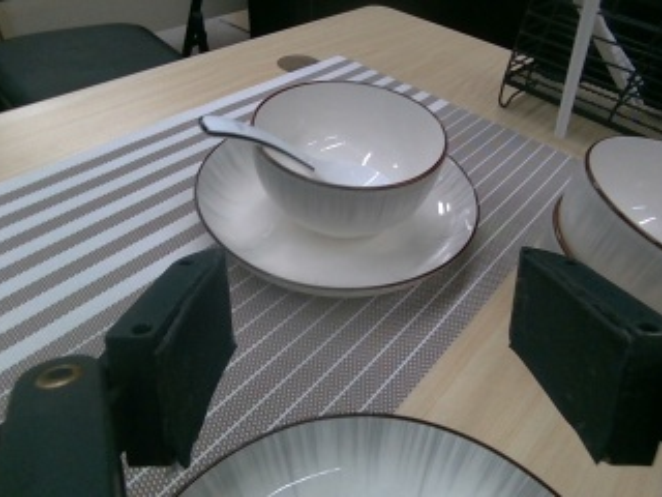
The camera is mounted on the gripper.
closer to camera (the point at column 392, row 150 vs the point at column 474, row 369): the point at column 474, row 369
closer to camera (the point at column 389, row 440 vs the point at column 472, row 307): the point at column 389, row 440
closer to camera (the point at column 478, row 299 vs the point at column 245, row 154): the point at column 478, row 299
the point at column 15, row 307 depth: 24.3 centimetres
